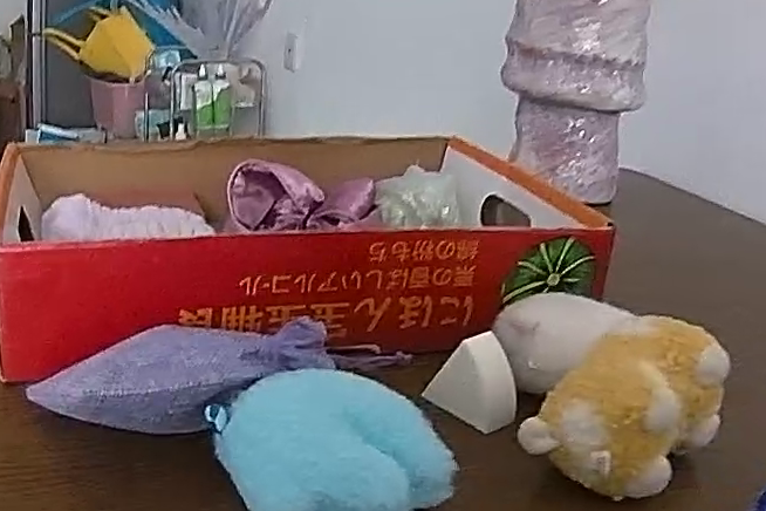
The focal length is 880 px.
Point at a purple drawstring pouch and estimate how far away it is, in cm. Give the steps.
Position in the image: (165, 372)
Opposite edges: (27, 388), (276, 374)
Size in the image = √((276 - 27)² + (388 - 374)²) = 249 px
Physical size ≈ 10.4 cm
Depth = focal length × physical size / size in the image = 880 × 10.4 / 249 = 36.8 cm
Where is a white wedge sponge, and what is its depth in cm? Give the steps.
Position in the image: (474, 382)
Opposite edges: (457, 419), (507, 357)
Size in the image = √((507 - 457)² + (419 - 357)²) = 80 px
Physical size ≈ 3.7 cm
Depth = focal length × physical size / size in the image = 880 × 3.7 / 80 = 40.7 cm
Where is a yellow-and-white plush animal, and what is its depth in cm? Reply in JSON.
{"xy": [628, 413], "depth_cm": 32.8}
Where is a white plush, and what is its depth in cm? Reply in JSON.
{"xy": [556, 331], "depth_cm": 39.4}
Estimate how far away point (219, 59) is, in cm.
245.3
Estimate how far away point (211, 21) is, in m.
2.667
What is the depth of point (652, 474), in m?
0.336
